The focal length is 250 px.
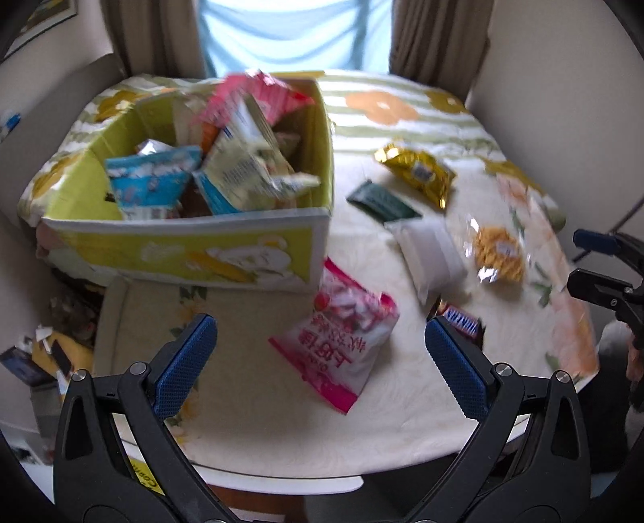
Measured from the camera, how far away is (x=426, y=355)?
221 millimetres

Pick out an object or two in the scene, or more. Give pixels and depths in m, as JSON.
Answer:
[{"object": "pink packet", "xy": [342, 342], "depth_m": 0.212}]

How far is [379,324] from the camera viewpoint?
0.217m

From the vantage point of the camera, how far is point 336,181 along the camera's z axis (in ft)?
1.084

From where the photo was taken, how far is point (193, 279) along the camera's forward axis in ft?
0.738

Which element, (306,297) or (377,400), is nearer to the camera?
(377,400)

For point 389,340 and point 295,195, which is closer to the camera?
point 295,195

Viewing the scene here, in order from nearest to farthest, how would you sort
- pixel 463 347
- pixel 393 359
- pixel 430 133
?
pixel 463 347, pixel 393 359, pixel 430 133

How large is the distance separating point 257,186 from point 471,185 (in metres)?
0.363

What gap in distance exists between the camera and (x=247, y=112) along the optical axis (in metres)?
0.159

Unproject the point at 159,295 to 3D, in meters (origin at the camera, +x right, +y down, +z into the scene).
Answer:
(-0.189, 0.057, 0.242)

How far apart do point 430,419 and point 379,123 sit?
0.862 metres

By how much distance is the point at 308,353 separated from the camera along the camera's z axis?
216mm

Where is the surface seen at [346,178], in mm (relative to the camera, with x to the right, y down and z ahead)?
(35, -97, 338)

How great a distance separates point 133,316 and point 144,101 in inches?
12.78

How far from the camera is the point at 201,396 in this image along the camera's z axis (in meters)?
0.190

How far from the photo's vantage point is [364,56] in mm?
1110

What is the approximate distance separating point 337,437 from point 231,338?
0.143m
